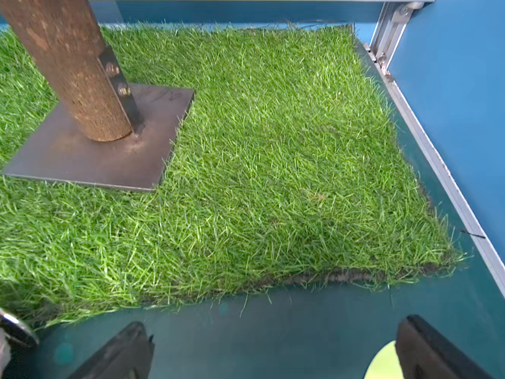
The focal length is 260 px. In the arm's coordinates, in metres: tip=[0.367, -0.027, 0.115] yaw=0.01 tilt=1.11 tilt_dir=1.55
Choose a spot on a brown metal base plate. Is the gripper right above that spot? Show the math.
Brown metal base plate: at (79, 150)
Spot straight below the gripper: (265, 370)
Error right in the image: about -0.188 m
Error up in the image: about 0.168 m
Image right, in the arm's axes = (cos(yaw), sin(yaw)) = (cos(0.01), sin(0.01)) = (1.000, 0.010)
Image up, in the arm's axes = (-sin(yaw), cos(yaw)) = (-0.010, 1.000)
Move = error right * image right + error up * image up = -0.188 * (1.000, 0.010) + 0.168 * (-0.010, 1.000) = (-0.190, 0.166) m
Target = tip + move = (0.367, -0.027) + (-0.190, 0.166) = (0.177, 0.139) m
Distance to move = sqrt((-0.190)^2 + 0.166^2) = 0.252 m
Lined up (within 0.02 m)? 0.252 >= 0.02, so no
